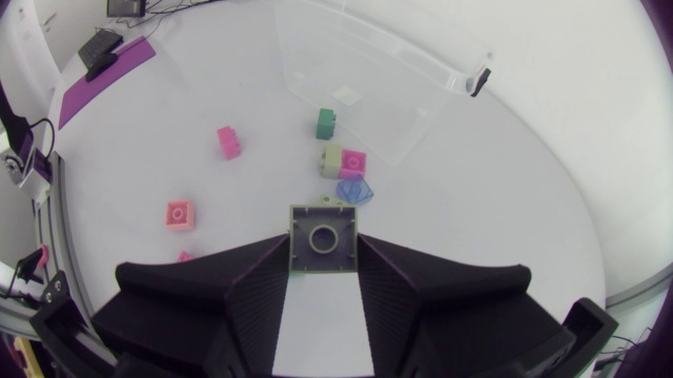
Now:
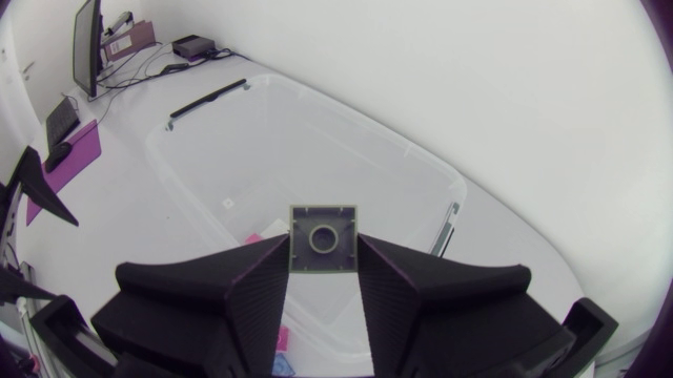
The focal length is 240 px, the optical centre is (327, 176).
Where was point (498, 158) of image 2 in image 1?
[516, 79]
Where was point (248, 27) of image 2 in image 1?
out of view
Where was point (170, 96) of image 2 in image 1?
[226, 13]
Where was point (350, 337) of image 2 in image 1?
[413, 176]
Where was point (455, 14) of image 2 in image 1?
out of view
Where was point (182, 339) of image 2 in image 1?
on the gripper
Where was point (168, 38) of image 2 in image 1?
out of view
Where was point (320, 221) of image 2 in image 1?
on the gripper
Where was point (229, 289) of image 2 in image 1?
on the gripper
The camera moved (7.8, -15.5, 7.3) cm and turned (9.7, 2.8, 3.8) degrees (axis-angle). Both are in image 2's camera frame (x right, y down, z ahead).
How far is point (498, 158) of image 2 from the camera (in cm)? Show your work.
Same point in image 1: (516, 79)
Lens distortion: too large to triangulate
Estimated depth ≈ 39.7 cm
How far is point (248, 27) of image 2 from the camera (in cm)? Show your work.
Same point in image 1: out of view, so can't triangulate
Estimated depth ≈ 65.2 cm
